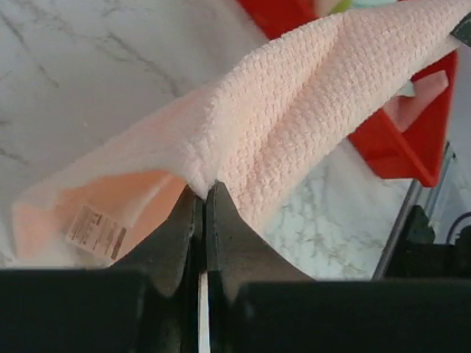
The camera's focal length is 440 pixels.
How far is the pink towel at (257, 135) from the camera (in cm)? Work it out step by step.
Real size: about 5.4 cm
Endpoints: (222, 78), (290, 190)
Size in pixels = sqrt((290 - 222)^2 + (190 - 78)^2) = 131 px
Depth = focal length * real size / size in pixels = 440 * 5.4 / 131 = 18.1 cm
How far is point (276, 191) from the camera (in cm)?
17.7
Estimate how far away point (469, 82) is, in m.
0.76
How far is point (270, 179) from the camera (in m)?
0.18
